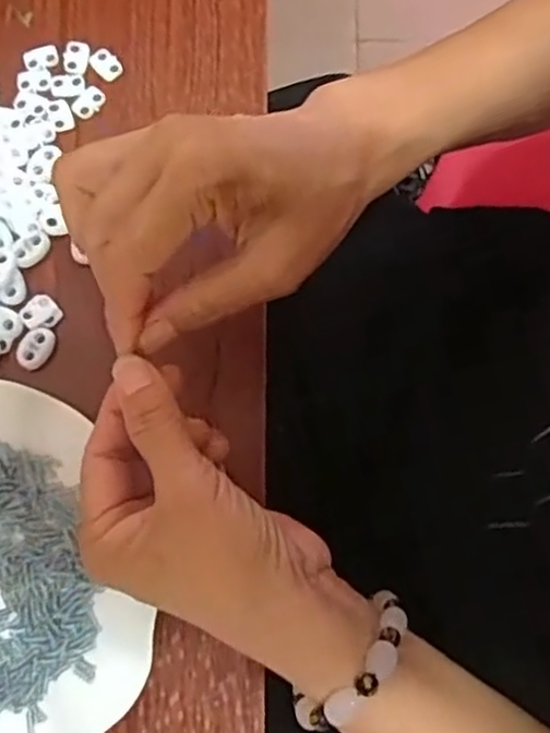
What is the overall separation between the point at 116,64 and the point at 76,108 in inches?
1.32

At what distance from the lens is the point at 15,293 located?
0.385 m

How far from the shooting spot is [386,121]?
0.303 metres

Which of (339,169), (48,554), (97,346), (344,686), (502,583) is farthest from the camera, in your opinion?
(502,583)

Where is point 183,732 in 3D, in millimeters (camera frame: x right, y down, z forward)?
(-44, 175, 349)

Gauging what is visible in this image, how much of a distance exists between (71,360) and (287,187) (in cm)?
17.4

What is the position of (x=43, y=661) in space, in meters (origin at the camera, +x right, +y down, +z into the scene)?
(-0.108, 0.138, 0.341)

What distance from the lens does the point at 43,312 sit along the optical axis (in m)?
0.382

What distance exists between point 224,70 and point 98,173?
16.4cm

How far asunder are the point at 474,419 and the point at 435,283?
100mm

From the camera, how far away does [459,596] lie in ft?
1.467

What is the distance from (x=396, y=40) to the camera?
0.981 meters

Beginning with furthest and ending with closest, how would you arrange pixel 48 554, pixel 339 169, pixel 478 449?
pixel 478 449 > pixel 48 554 > pixel 339 169

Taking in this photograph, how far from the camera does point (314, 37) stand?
1.019 metres

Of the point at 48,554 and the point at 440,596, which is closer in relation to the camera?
the point at 48,554

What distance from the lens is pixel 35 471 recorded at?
14.12 inches

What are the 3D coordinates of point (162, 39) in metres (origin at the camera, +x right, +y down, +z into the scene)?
(-0.064, -0.184, 0.419)

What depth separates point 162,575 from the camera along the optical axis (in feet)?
0.877

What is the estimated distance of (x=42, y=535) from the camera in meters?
0.357

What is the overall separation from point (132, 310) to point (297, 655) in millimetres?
138

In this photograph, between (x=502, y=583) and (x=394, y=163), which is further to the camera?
(x=502, y=583)

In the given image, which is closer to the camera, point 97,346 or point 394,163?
point 394,163

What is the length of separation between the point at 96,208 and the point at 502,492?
1.075ft
